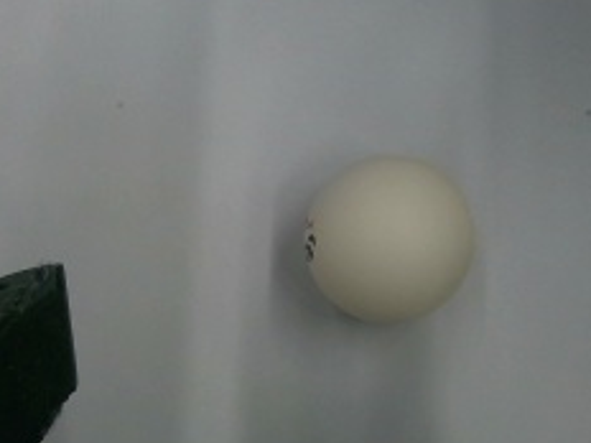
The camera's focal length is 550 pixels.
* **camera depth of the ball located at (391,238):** 0.119m.
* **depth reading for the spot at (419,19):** 0.167m.
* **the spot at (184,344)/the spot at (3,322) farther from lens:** The spot at (184,344).
